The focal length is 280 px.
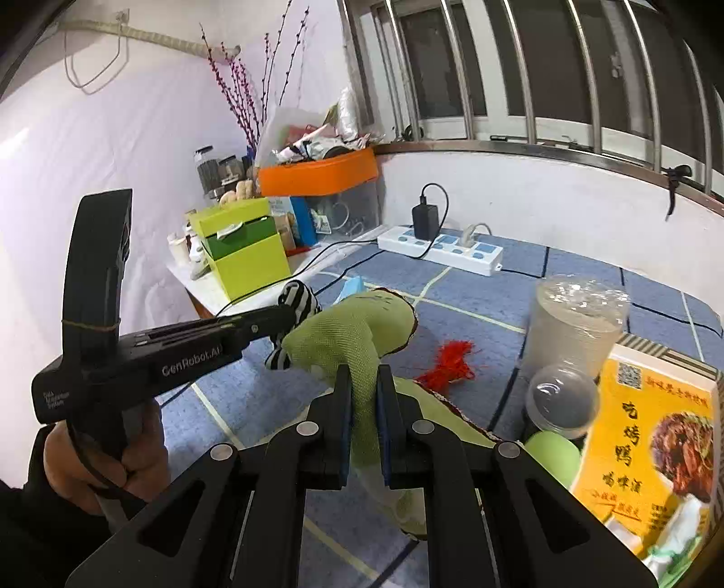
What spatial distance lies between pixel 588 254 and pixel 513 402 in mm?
408

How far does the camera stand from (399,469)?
66 millimetres

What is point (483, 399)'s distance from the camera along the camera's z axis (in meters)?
0.249

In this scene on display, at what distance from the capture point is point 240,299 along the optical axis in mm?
518

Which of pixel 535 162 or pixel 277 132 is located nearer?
pixel 535 162

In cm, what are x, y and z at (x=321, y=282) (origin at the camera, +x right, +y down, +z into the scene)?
(-7.1, -3.8, 50.2)

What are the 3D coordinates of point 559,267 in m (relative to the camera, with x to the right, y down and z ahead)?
(0.358, -0.064, 0.406)

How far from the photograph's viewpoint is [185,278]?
0.717 m

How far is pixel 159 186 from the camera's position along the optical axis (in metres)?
0.785

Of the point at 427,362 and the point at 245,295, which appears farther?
the point at 245,295

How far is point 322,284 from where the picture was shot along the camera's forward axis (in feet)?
1.631

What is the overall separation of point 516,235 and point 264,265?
20.95 inches

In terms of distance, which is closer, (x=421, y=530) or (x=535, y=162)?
(x=421, y=530)

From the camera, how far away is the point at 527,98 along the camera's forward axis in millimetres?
352

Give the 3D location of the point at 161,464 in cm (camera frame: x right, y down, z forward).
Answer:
(-12.0, 9.8, 11.5)

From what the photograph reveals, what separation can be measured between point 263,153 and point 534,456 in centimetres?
73.8

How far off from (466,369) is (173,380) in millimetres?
262

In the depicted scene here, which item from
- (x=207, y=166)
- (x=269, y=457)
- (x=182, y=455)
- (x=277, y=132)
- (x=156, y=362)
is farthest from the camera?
(x=207, y=166)

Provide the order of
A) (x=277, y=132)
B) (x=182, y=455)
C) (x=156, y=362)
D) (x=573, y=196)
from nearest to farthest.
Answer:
(x=156, y=362) < (x=182, y=455) < (x=573, y=196) < (x=277, y=132)

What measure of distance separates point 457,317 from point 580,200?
36.6cm

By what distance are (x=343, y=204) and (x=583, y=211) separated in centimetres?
54.2

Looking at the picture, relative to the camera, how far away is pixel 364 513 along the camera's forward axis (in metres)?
0.178

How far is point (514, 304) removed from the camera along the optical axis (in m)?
0.356
